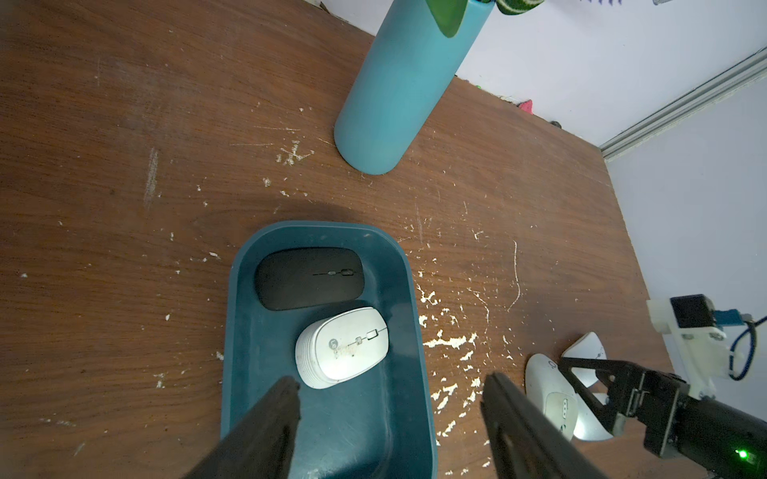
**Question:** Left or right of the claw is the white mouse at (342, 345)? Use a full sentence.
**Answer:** Relative to the end effector, the white mouse at (342, 345) falls on the left.

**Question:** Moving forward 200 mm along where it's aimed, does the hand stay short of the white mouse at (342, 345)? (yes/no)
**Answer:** No.

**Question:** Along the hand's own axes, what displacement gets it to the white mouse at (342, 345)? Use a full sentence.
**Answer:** Measured from the fingertips in the end effector's frame, the white mouse at (342, 345) lies 41 mm left, 113 mm down and 121 mm forward.

